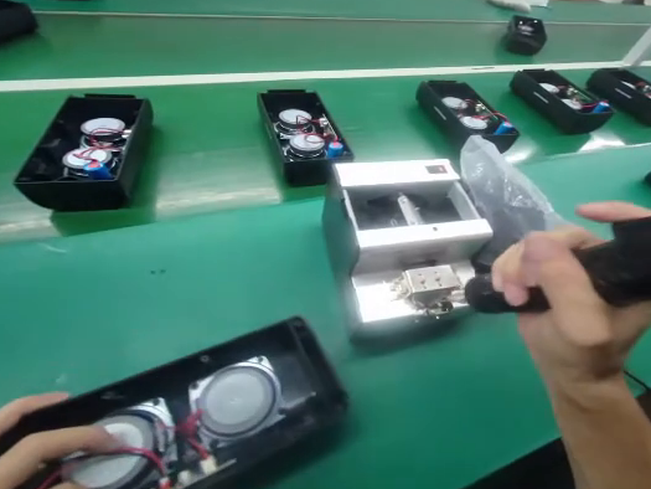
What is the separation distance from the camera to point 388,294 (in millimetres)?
368

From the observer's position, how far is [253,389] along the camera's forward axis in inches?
13.57

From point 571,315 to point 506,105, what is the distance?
0.80 meters

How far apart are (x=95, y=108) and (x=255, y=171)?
0.25 m

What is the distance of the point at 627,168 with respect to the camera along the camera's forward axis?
2.256ft

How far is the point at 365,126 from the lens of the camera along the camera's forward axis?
0.68 m

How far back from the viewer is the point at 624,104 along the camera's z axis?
73.4 cm

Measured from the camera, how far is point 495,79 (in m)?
0.73

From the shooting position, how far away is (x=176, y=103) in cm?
66.2

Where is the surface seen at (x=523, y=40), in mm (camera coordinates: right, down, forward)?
(550, -742, 880)

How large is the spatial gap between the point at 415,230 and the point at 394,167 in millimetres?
96

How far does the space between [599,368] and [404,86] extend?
69.0 centimetres

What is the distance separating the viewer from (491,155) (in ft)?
1.10

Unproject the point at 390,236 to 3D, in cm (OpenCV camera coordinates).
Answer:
(5.6, -0.9, 32.7)

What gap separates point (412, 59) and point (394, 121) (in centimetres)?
55.1

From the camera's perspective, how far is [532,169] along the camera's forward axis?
30.40 inches

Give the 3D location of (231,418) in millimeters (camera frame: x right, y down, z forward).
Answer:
(-63, 160, 336)
